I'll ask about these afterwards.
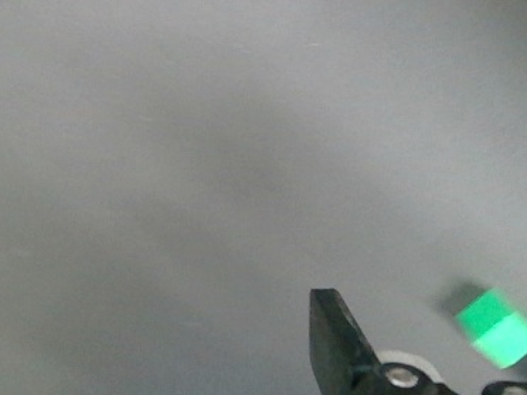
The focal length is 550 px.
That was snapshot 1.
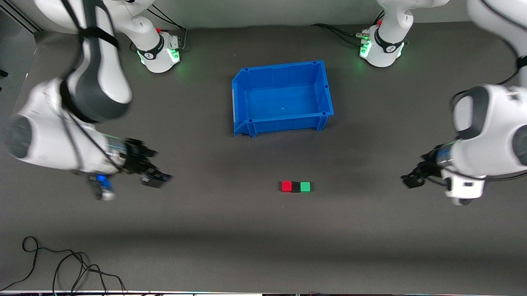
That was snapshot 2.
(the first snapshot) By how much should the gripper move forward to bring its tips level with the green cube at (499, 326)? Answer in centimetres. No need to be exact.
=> 26 cm.
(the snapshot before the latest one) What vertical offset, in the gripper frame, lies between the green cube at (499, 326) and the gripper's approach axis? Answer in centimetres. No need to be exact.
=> 13 cm down.
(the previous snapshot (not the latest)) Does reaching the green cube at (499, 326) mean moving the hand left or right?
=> Right.
